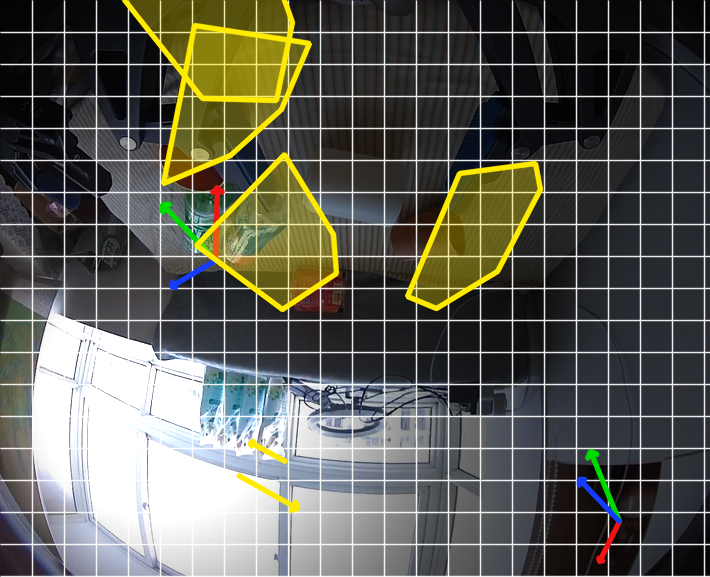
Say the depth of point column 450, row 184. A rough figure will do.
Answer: about 11 cm
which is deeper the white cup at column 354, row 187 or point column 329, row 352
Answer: point column 329, row 352
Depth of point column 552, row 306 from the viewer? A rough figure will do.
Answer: about 48 cm
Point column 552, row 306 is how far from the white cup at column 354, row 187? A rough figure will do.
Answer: about 50 cm
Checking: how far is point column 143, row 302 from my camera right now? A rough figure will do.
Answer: about 54 cm
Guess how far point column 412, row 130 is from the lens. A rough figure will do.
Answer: about 24 cm
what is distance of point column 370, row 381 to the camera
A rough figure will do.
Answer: about 47 cm
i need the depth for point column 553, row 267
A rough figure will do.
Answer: about 43 cm
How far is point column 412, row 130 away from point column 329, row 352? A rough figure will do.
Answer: about 39 cm
